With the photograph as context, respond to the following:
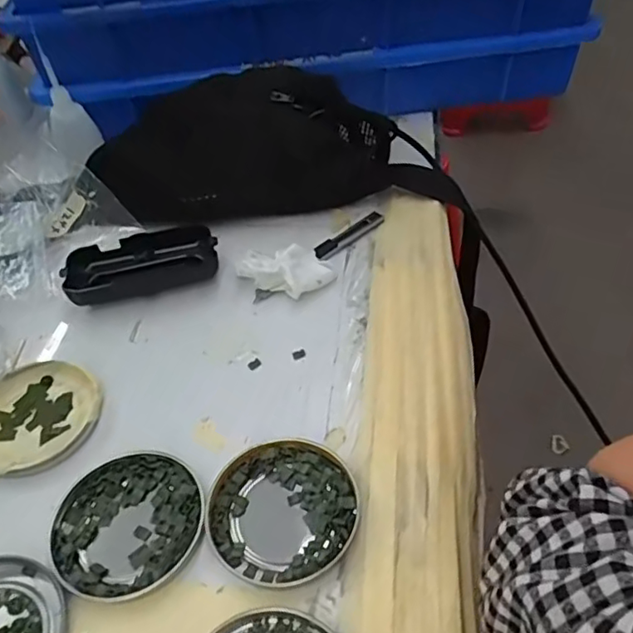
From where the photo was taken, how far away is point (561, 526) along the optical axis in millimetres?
210

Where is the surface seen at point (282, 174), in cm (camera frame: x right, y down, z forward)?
(-2.9, -11.8, 48.1)

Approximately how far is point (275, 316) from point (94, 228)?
0.194 m

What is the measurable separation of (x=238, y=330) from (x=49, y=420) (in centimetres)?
13.2

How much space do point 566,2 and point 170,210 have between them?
0.414m

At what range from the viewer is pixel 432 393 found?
35.6 cm

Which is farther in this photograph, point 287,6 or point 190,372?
point 287,6

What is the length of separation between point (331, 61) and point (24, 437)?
1.357 feet

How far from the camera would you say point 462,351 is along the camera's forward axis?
383mm

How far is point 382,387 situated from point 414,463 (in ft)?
0.184

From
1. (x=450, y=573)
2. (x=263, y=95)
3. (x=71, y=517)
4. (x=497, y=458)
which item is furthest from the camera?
(x=497, y=458)

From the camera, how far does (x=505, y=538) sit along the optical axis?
0.234 meters

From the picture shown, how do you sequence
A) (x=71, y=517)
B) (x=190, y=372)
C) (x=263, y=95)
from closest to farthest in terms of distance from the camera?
(x=71, y=517)
(x=190, y=372)
(x=263, y=95)

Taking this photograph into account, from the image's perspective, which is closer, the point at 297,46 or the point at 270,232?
the point at 270,232

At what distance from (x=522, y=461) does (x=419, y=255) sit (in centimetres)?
89.5

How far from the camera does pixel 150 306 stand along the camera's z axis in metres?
0.429

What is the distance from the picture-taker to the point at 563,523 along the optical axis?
21.0 cm

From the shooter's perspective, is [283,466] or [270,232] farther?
[270,232]

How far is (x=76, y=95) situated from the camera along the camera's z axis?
52.6 centimetres

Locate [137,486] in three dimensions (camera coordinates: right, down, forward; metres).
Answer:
(-0.100, 0.095, 0.323)

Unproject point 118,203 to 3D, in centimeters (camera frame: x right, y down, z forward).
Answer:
(-16.4, -9.4, 48.1)

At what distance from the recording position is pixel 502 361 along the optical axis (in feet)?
4.032

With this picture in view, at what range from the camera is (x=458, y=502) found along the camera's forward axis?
12.11 inches
